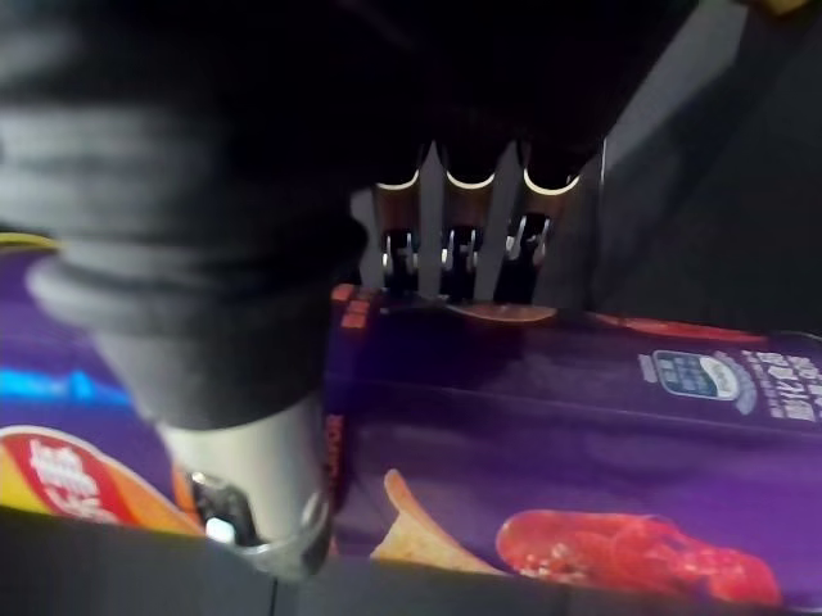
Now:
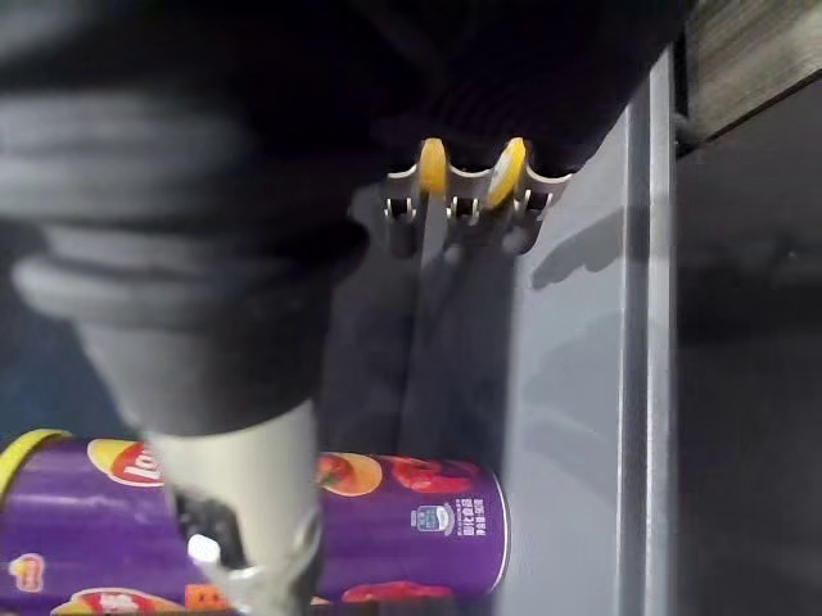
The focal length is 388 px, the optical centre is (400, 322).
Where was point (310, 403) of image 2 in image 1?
on the gripper
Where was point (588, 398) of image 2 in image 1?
out of view
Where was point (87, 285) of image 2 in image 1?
on the gripper
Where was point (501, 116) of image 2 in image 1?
on the gripper
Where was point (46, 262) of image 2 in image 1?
on the gripper
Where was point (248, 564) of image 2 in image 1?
on the gripper
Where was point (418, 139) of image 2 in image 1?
on the gripper
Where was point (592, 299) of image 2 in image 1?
out of view
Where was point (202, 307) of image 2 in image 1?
on the gripper
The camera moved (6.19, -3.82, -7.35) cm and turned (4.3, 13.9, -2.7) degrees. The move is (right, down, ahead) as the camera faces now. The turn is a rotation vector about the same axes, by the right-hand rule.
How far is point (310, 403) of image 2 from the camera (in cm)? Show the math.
Same point in image 1: it moves with the camera, so can't triangulate
Depth by eye: about 7.0 cm
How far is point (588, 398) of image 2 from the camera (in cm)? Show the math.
Same point in image 1: out of view, so can't triangulate
Depth by eye: about 16.4 cm
